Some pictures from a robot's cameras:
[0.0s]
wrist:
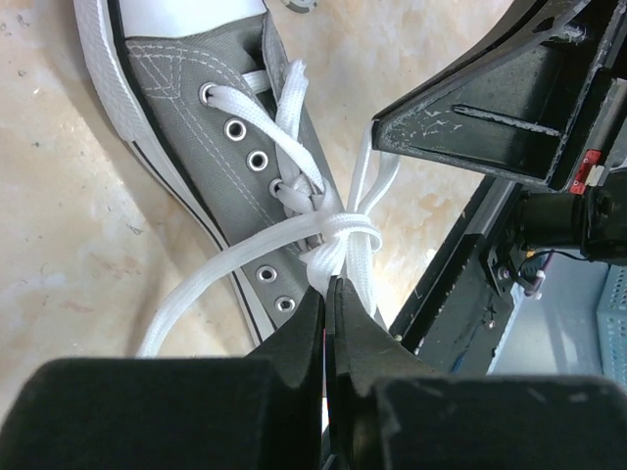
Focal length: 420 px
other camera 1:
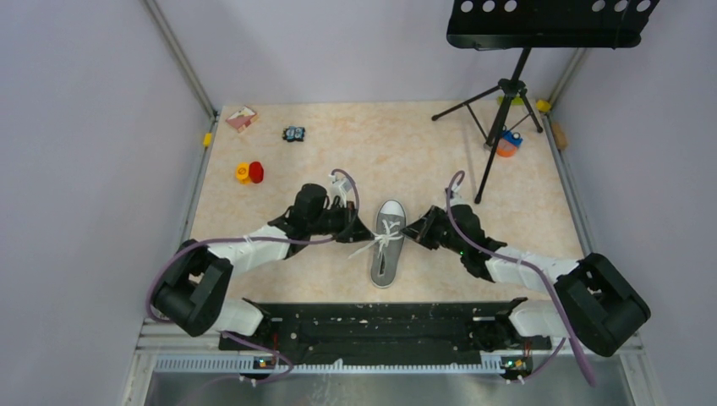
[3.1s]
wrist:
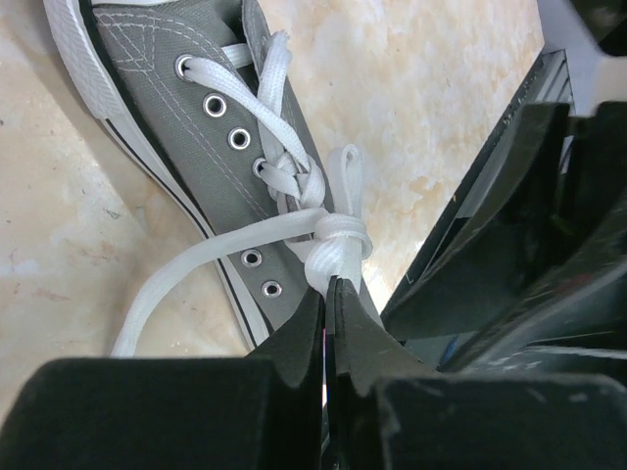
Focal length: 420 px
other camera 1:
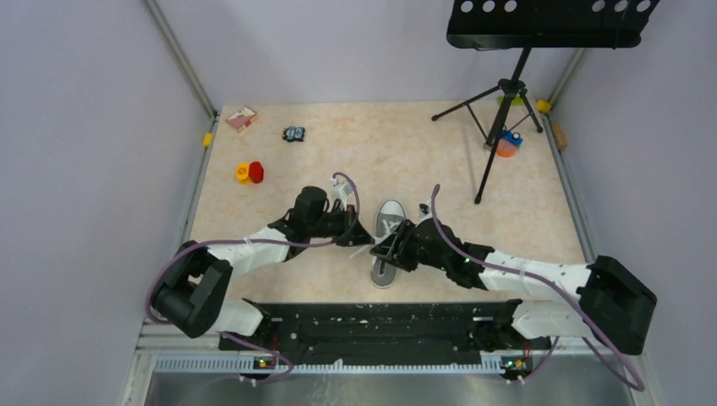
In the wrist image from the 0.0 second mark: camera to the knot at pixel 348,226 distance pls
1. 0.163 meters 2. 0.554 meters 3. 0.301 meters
1.
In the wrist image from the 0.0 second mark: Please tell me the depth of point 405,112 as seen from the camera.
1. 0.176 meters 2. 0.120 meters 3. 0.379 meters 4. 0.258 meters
1.
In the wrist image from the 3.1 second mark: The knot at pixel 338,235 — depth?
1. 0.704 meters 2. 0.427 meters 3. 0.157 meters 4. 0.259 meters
3.
